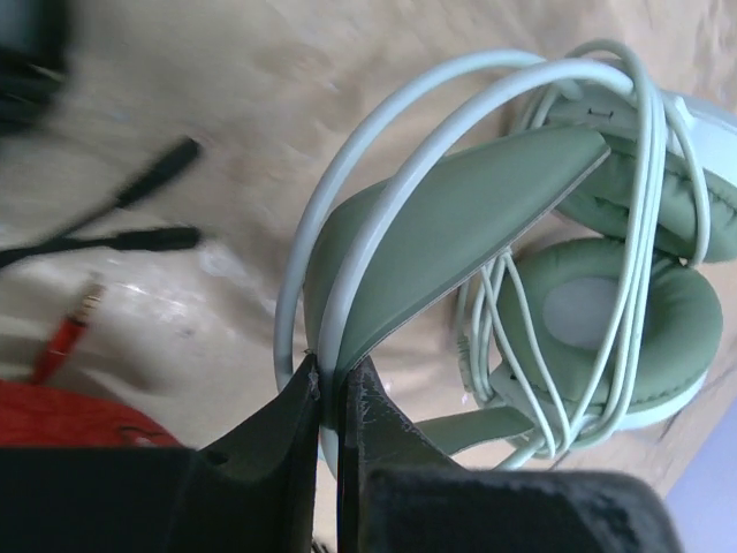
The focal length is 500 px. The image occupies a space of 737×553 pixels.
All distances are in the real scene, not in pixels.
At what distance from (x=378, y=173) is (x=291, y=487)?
151 millimetres

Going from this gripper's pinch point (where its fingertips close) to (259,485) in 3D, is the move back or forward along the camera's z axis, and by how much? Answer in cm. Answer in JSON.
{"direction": "back", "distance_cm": 9.0}

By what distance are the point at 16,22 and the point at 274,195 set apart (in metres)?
0.088

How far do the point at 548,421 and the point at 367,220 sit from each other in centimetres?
14.1

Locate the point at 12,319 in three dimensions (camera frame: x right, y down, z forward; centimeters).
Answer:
(-11.2, 1.4, 15.4)

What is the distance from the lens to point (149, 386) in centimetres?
19.0

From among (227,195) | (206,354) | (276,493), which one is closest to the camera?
(276,493)

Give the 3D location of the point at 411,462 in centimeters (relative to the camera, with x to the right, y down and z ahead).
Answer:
(0.7, 3.0, 7.8)

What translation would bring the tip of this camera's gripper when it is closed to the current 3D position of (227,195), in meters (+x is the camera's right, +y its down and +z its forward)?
(-0.043, -0.055, 0.027)

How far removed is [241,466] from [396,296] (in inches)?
2.74

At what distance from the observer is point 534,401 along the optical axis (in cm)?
21.1

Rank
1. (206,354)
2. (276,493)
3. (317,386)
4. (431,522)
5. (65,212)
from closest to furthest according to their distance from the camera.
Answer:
(431,522) < (276,493) < (317,386) < (65,212) < (206,354)

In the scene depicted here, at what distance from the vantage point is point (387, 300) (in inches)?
5.20

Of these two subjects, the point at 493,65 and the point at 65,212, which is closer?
the point at 65,212

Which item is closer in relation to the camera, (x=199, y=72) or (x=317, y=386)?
(x=317, y=386)

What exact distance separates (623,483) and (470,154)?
13.1 centimetres

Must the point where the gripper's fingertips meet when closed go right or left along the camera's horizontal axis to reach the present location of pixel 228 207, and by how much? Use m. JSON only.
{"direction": "left", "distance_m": 0.043}

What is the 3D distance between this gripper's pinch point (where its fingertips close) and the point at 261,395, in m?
0.089

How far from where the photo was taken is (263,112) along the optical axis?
17.0 cm

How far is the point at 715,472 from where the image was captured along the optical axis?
2.402ft

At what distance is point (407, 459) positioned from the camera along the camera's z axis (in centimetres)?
8.0

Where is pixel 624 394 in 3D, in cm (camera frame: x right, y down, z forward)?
(10.6, 4.9, 20.2)

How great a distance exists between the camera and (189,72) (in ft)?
0.500

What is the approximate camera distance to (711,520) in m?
0.718

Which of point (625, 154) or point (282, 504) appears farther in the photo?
point (625, 154)

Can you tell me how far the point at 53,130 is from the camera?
0.457 feet

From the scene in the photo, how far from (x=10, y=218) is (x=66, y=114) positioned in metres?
0.034
